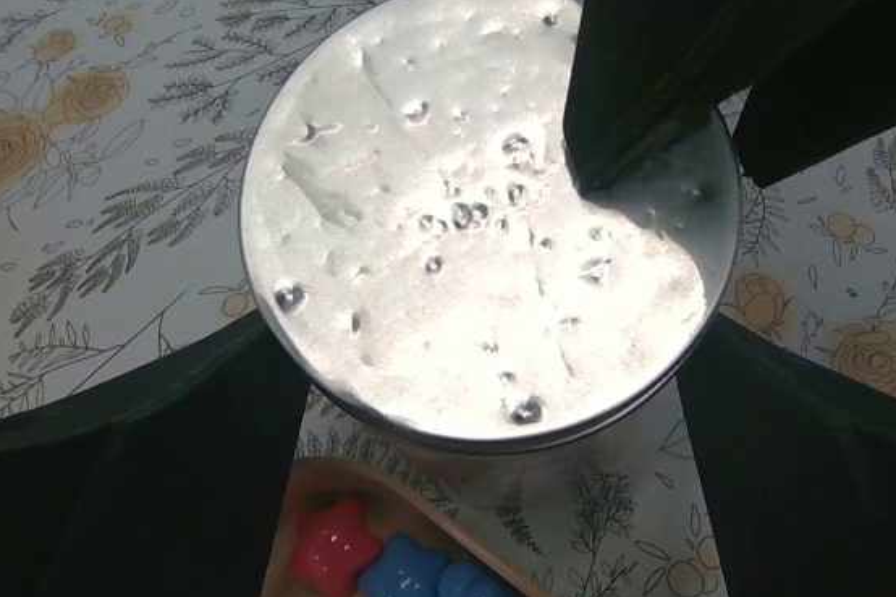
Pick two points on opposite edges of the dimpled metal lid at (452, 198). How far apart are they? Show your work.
Real size ≈ 8.0 cm
Edges: (297, 72), (669, 374)
Size in pixels = √((669 − 297)² + (374 − 72)²) = 479 px
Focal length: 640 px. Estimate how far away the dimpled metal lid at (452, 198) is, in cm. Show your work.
Distance from the camera = focal length × real size ÷ size in pixels = 640 × 8.0 ÷ 479 = 10.7 cm
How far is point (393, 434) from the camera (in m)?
0.091
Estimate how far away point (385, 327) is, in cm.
9.5
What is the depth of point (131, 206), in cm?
23.1
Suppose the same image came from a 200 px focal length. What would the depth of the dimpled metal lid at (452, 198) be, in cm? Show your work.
Distance from the camera = focal length × real size ÷ size in pixels = 200 × 8.0 ÷ 479 = 3.3 cm
